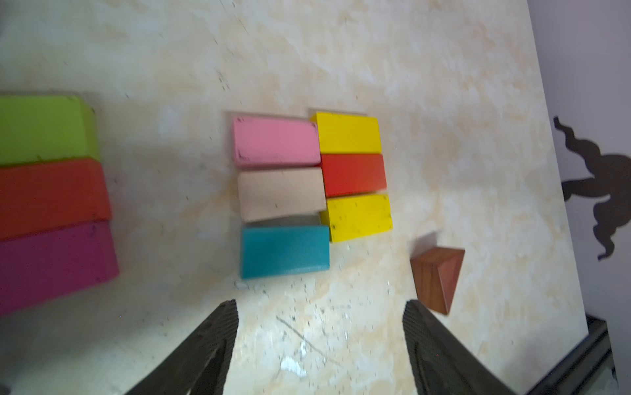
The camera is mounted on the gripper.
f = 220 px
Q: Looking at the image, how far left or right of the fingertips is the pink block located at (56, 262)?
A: left 119 mm
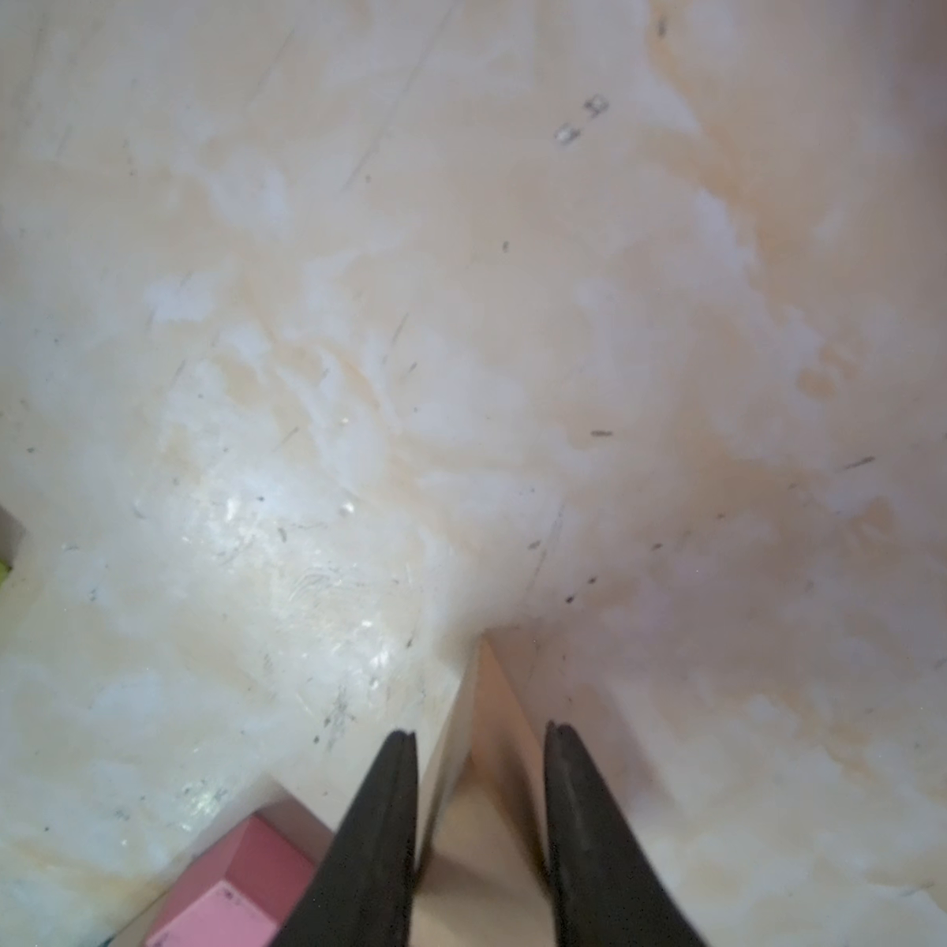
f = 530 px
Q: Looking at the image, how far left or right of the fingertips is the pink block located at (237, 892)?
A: left 51 mm
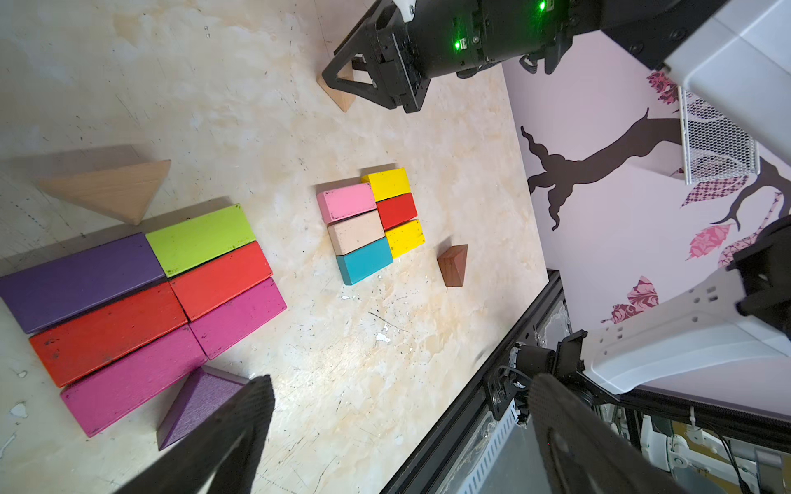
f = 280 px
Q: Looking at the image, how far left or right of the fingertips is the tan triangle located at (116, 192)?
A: left 160 mm
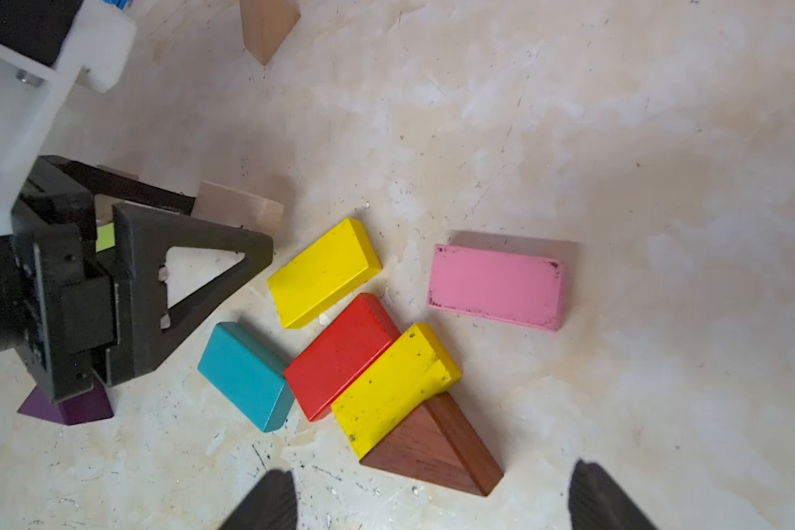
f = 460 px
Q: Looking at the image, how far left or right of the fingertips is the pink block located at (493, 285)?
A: right 28 mm
